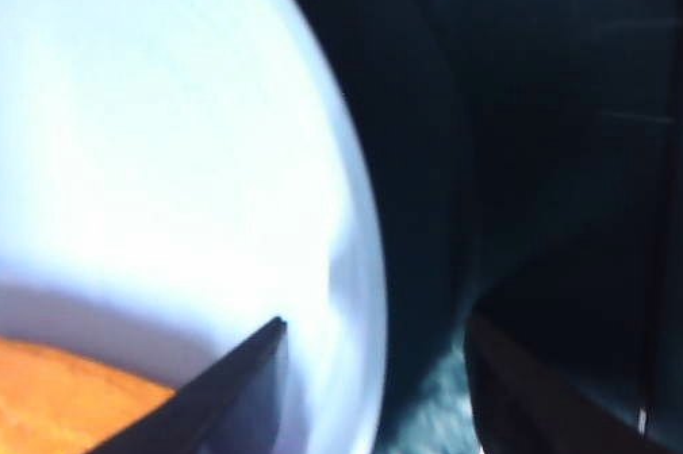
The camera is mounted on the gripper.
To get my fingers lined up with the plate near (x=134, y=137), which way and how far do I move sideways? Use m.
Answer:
0.062 meters left
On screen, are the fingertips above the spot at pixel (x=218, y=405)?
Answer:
yes
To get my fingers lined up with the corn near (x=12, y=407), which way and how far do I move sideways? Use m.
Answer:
0.088 meters left
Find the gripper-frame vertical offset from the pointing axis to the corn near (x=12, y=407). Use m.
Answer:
0.030 meters down
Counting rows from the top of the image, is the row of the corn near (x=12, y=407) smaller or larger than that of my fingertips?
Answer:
larger
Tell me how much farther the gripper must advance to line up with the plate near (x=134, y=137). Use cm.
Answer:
4.5 centimeters
